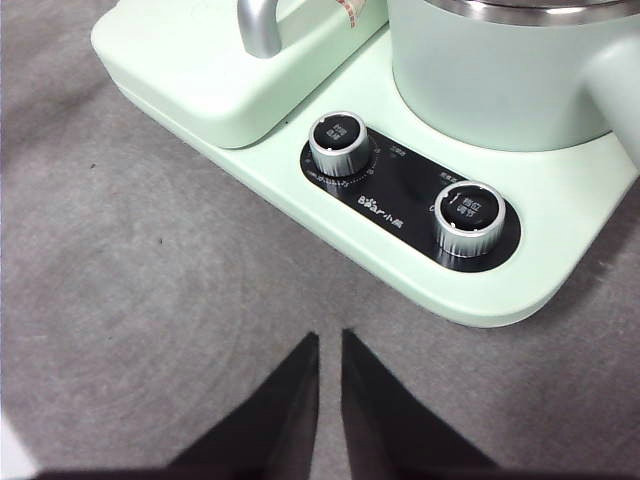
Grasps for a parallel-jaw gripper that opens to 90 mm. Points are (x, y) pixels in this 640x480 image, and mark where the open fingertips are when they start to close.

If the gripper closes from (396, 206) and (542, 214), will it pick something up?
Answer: Yes

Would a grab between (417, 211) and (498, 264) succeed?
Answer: Yes

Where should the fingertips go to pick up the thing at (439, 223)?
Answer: [[412, 217], [524, 233]]

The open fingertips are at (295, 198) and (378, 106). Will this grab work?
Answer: No

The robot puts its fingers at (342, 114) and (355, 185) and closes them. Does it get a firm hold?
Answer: Yes

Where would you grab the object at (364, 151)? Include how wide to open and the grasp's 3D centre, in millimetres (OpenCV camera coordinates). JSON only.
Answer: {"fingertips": [[302, 166], [381, 143]], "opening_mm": 49, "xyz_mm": [8, -50, 266]}

